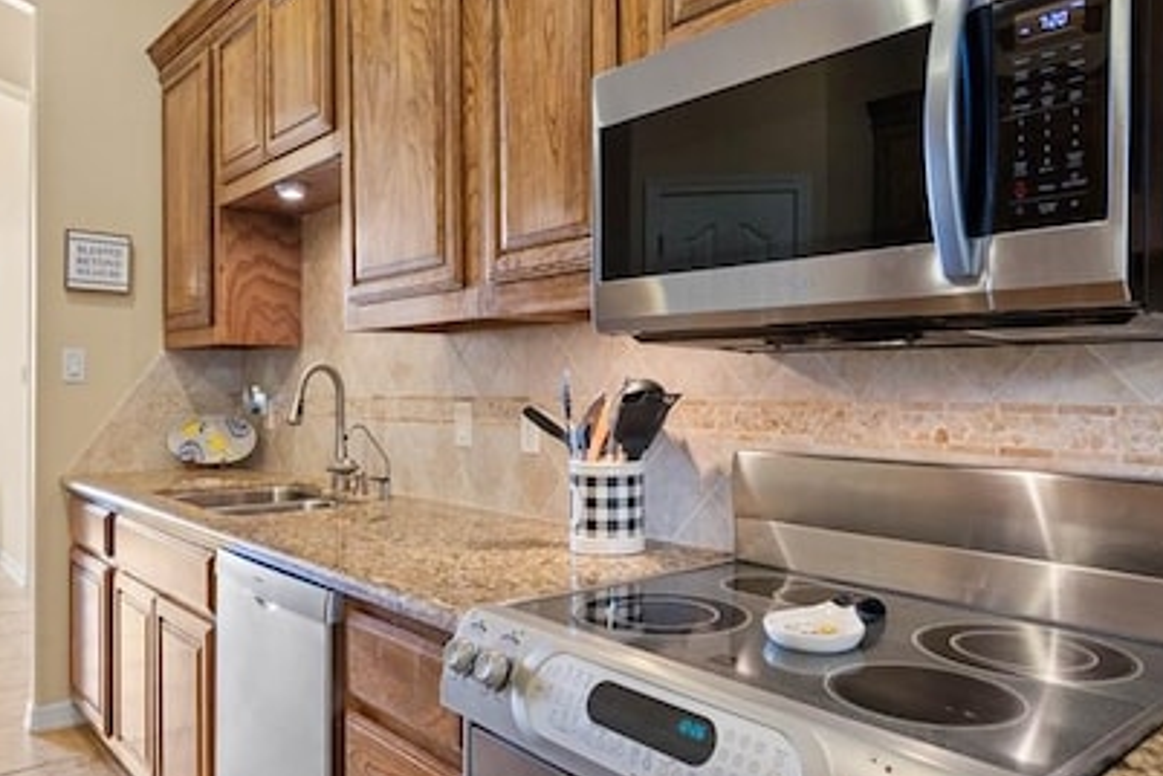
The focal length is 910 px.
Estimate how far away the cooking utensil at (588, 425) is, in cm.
175.0
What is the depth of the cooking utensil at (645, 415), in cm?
171.1
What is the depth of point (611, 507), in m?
1.708
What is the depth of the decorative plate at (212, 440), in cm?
332.4
